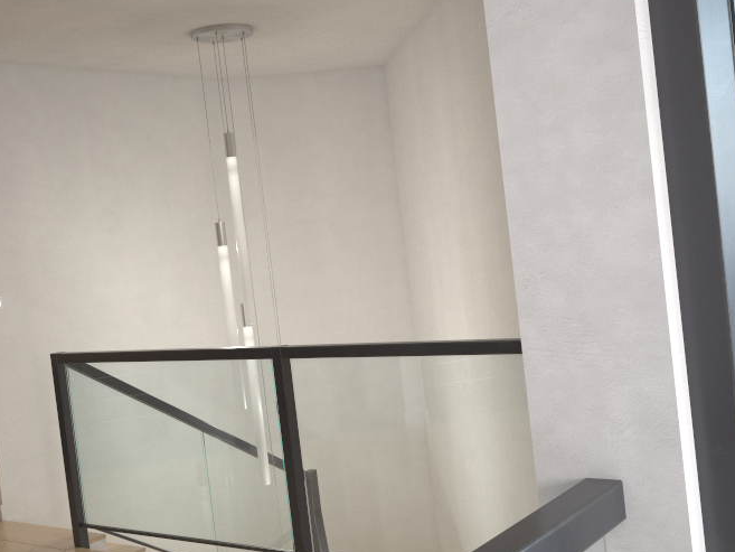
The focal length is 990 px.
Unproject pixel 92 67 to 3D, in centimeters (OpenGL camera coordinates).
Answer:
(-179, 136, -649)

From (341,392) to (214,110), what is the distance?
3963mm

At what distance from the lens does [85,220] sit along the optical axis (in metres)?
6.45

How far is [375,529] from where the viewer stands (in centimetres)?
397

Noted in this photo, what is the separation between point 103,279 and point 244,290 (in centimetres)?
131

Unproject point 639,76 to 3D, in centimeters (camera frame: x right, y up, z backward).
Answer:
(32, 23, -116)

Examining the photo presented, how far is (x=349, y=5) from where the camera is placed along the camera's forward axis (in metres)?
5.51

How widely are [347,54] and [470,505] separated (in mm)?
4164

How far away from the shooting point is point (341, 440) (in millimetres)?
4030

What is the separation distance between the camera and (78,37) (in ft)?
18.3

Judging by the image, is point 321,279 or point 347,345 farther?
point 321,279

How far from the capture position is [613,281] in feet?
3.96

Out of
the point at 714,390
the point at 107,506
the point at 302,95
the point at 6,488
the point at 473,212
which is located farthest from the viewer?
the point at 302,95

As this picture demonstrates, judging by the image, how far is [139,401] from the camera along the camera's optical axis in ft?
15.6

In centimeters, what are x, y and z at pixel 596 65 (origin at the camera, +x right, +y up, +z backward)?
(28, 25, -119)

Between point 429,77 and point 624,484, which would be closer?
point 624,484

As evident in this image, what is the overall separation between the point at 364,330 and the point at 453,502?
4048 mm

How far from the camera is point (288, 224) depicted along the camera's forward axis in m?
7.63

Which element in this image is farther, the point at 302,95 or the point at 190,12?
the point at 302,95

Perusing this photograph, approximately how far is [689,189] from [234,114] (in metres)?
6.62

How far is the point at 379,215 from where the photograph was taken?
25.4 ft

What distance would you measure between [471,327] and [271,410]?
1908 mm

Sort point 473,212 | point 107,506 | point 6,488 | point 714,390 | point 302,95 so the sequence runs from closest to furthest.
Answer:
point 714,390, point 107,506, point 473,212, point 6,488, point 302,95
